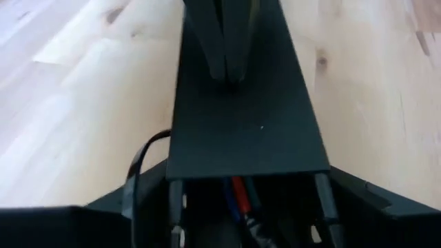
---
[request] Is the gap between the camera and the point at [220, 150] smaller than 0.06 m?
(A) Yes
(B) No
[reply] B
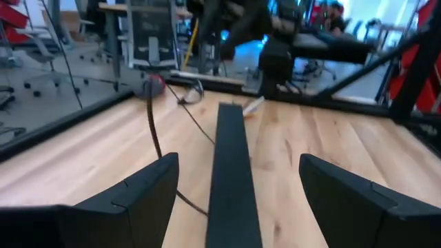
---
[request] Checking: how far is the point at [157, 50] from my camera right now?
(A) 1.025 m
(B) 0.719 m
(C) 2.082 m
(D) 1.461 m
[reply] C
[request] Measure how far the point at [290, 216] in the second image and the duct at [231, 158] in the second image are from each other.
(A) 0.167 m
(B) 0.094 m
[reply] B
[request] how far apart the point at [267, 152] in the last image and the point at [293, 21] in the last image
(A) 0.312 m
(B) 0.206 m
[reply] B
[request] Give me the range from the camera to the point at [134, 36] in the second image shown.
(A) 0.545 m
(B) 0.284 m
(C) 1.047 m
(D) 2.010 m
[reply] D
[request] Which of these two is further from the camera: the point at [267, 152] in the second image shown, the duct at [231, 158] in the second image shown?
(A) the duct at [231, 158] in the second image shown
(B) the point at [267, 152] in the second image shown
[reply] B
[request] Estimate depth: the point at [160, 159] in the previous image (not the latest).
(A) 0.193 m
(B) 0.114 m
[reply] B
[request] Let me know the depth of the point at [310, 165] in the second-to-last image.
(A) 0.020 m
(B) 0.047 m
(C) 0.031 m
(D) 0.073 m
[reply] D
